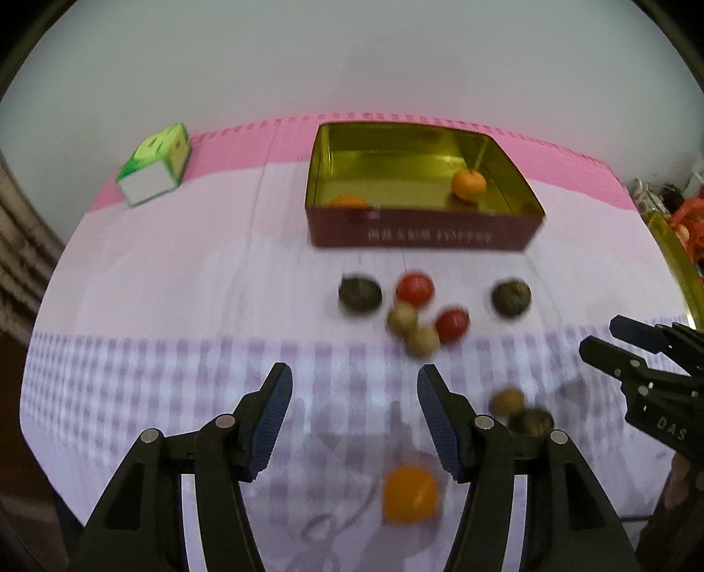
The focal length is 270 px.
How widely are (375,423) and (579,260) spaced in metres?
0.300

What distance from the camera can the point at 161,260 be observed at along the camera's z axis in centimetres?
23.7

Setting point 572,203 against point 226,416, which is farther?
point 572,203

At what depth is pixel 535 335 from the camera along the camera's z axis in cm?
19.7

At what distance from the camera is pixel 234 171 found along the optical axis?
31.3 centimetres

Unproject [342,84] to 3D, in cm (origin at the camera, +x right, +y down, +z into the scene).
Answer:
(-1.8, -34.6, 34.0)

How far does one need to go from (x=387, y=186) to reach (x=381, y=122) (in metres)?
0.091

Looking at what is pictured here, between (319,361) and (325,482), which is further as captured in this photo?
(319,361)

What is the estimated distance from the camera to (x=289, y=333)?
19.9 cm

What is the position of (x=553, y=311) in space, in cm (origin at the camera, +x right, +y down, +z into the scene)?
(19.1, 1.3, 20.7)

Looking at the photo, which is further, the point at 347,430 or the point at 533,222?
the point at 533,222

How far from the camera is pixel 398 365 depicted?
187 millimetres

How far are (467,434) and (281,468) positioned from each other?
133 mm

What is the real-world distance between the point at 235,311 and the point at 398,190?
0.703 feet

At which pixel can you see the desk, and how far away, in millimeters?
(175, 263), 234 millimeters

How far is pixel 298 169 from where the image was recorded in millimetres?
309

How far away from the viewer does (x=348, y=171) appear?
12.06 inches

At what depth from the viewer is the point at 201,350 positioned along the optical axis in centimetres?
18.9
